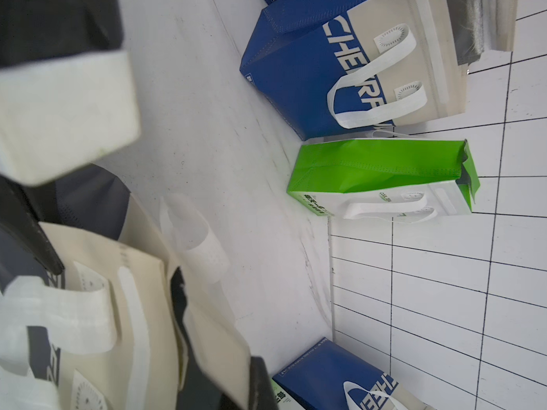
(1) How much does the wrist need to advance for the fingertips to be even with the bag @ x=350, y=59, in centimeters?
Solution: 32.2
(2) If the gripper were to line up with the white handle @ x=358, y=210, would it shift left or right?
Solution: right
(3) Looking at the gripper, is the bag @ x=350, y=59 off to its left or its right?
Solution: right
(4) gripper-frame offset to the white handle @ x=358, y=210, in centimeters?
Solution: 17.6 right / 8.3 down / 32.9 forward
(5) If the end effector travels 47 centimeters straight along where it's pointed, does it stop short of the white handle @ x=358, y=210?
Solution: no
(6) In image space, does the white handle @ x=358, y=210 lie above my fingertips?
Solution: yes
